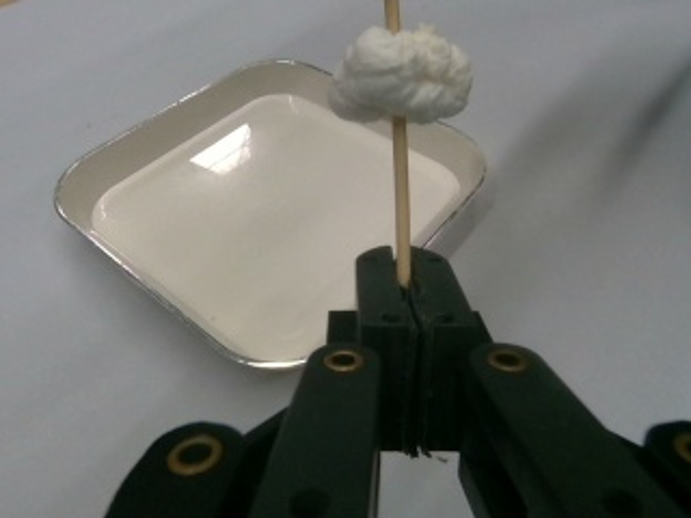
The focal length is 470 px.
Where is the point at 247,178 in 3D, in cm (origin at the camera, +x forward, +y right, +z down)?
(22.8, -4.8, -3.9)

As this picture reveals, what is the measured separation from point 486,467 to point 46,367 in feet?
0.53

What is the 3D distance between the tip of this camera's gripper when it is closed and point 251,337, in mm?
79

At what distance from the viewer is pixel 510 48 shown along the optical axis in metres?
0.32

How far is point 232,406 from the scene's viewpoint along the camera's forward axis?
0.524 feet

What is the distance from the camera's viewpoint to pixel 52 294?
0.19 meters

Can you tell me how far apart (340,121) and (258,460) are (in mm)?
219

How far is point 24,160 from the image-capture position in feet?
0.78

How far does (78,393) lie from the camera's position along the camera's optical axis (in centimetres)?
16.2

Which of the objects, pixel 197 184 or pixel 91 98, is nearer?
pixel 197 184

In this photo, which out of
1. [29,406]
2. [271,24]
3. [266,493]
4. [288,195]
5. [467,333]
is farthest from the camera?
[271,24]

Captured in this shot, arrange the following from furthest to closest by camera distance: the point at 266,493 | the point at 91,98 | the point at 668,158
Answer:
the point at 91,98 → the point at 668,158 → the point at 266,493

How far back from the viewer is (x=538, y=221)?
8.46 inches

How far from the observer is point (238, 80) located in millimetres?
257

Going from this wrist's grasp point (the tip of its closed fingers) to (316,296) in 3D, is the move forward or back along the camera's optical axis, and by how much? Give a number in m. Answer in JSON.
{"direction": "forward", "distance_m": 0.073}

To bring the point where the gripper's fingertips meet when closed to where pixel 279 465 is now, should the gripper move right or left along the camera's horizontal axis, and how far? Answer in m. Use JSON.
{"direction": "left", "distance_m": 0.018}

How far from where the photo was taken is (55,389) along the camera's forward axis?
0.535 ft

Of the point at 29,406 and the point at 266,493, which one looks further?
the point at 29,406

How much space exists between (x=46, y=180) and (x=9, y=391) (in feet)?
0.37

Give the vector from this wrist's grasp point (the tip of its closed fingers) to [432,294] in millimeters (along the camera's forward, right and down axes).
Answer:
(-26, 6, -1)

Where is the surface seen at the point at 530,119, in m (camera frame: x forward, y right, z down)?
(0.264, 0.105, -0.079)

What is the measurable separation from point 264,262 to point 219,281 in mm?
20

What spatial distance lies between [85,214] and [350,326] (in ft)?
0.56

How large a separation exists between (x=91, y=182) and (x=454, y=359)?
19.8cm

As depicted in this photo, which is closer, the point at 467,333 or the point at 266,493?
the point at 266,493

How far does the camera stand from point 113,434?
6.04 inches

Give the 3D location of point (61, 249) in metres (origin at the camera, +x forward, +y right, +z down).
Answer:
(0.203, -0.123, -0.004)
